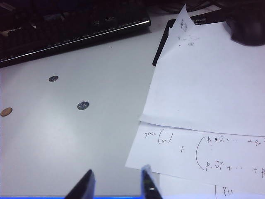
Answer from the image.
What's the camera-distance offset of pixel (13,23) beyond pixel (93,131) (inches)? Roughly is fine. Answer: 13 inches
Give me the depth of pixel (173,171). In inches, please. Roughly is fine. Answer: 8 inches
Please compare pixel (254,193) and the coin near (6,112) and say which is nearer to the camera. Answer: Pixel (254,193)
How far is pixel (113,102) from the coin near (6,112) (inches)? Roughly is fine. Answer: 8 inches
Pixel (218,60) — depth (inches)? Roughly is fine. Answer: 12 inches
